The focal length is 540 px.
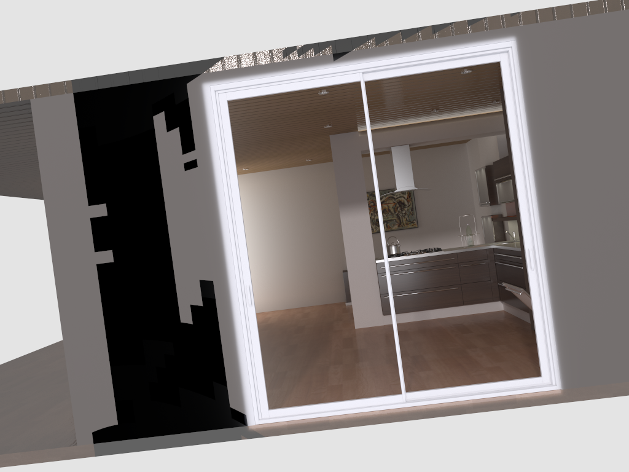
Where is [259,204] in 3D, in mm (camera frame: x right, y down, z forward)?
(-1064, -601, 10546)

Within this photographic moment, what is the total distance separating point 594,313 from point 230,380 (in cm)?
275

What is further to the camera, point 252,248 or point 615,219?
point 252,248

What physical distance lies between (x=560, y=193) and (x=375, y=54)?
171 centimetres

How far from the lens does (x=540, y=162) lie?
13.2ft

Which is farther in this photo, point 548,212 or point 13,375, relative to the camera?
point 13,375

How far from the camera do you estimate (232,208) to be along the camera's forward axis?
4.15 metres

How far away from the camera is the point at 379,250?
1044 centimetres

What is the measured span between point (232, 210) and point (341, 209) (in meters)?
3.53

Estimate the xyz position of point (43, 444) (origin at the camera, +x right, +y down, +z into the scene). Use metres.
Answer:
(-2.17, 1.67, 4.35)

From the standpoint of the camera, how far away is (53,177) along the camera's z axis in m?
4.20

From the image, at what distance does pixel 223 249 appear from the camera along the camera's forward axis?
4.14 m

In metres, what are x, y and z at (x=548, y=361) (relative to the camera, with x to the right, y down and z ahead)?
(1.75, 0.93, 4.07)

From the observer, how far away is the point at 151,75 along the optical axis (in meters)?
4.15

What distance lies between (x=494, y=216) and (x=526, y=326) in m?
2.32

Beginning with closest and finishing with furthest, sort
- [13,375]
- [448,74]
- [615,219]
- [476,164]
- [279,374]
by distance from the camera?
[615,219] → [448,74] → [279,374] → [13,375] → [476,164]

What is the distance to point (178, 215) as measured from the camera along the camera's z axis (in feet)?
13.6

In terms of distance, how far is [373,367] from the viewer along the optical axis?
5.38 meters

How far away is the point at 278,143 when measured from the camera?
7644 millimetres

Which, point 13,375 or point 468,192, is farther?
point 468,192

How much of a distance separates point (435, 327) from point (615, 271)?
3.14m

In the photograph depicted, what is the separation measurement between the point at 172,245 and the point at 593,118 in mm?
3271

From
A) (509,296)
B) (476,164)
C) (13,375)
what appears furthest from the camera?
(476,164)
